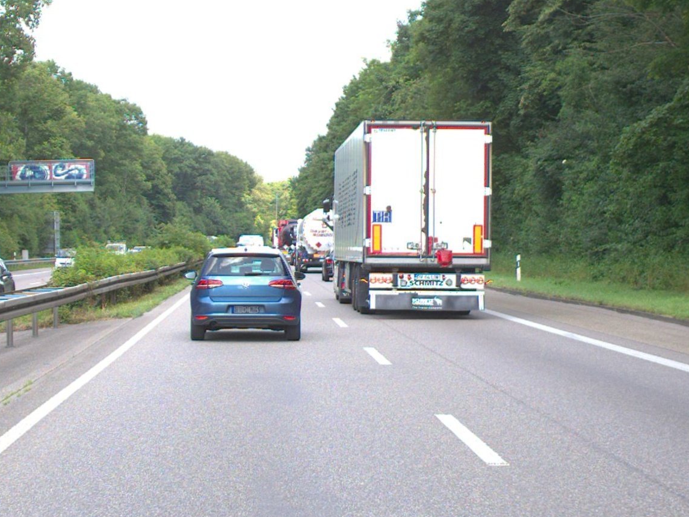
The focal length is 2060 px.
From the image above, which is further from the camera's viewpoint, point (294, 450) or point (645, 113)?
point (645, 113)

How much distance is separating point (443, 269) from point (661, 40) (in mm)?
20322

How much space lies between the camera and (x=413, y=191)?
40951 millimetres

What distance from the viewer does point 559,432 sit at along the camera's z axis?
649 inches

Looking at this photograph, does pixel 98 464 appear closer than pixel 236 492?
No

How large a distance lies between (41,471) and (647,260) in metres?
47.0

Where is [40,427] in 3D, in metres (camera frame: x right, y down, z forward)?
(-2.45, 1.35, 16.58)

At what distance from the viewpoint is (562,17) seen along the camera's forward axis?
79688mm

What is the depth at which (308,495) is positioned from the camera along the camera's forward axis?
1236 centimetres

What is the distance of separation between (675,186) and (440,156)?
63.9 ft

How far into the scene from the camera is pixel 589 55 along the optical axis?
7364 cm

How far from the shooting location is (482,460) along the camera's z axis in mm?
14414

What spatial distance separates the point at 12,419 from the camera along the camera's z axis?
676 inches

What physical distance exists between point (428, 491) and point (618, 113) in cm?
5179

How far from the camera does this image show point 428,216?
135 ft

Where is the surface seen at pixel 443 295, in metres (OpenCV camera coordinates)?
(1.95, 0.73, 40.98)

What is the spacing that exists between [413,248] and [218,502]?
95.9 feet

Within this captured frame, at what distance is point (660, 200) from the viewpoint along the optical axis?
206ft

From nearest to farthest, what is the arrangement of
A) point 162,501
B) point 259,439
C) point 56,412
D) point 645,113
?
point 162,501, point 259,439, point 56,412, point 645,113

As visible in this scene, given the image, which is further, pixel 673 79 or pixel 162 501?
pixel 673 79

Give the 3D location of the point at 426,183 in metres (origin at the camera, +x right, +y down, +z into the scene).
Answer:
(1.63, -1.48, 40.98)

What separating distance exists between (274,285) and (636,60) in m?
34.4

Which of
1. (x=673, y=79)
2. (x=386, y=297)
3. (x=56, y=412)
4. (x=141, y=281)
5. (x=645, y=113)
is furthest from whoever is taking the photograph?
(x=645, y=113)
